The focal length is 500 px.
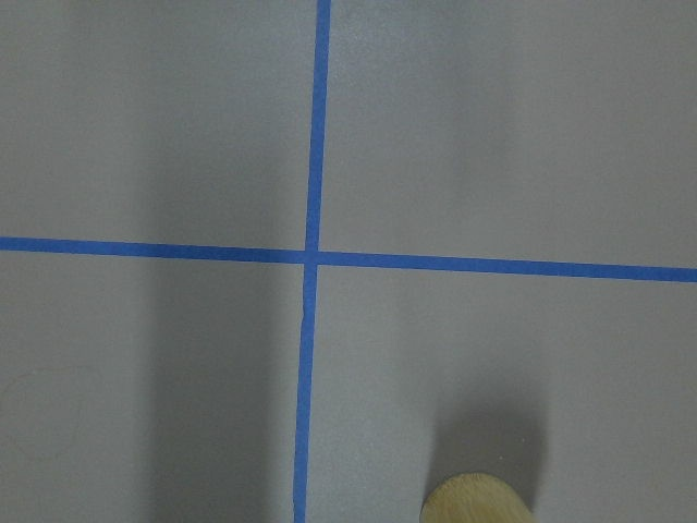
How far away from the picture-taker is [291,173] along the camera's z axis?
1.207 ft

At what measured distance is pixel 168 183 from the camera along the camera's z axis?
369 mm

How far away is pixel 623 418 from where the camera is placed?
0.369m

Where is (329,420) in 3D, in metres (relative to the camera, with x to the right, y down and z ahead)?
(-0.015, 0.118, 0.372)

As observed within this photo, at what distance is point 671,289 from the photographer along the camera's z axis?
36.6 cm

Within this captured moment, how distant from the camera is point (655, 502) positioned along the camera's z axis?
0.370 meters

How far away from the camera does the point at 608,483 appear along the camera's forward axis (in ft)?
1.216

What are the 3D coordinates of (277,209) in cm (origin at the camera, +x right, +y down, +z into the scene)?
(-5.3, -3.7, 36.9)

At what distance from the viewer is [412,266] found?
1.209 ft

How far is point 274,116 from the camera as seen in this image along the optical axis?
1.203 feet

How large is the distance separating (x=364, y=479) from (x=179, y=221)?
23.4 centimetres

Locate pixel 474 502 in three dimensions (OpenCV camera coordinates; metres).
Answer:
(0.082, 0.160, 0.331)

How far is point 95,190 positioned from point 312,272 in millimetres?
171

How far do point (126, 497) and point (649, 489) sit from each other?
0.388 meters

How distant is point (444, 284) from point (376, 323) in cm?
5.7

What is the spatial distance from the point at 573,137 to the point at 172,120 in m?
0.291

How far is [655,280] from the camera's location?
366mm

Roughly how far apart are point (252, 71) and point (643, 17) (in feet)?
0.934
